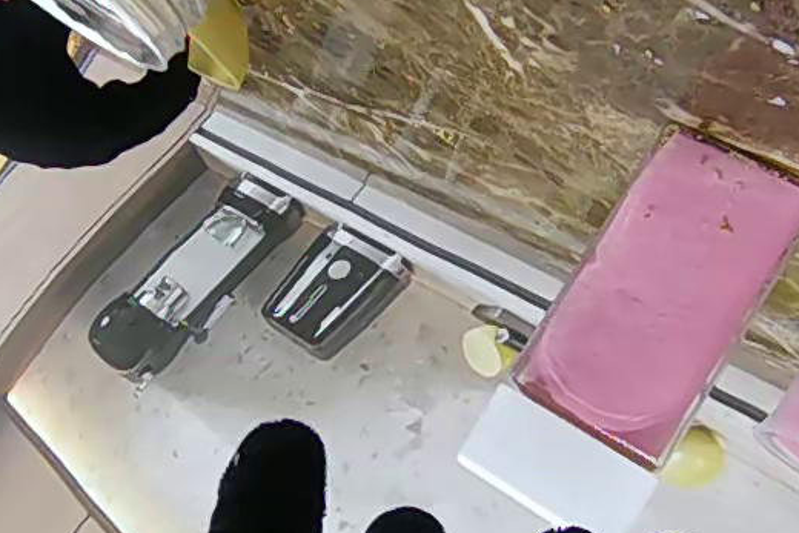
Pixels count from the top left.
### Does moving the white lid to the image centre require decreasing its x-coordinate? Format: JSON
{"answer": "yes"}

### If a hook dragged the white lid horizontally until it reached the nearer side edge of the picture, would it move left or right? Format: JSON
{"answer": "right"}

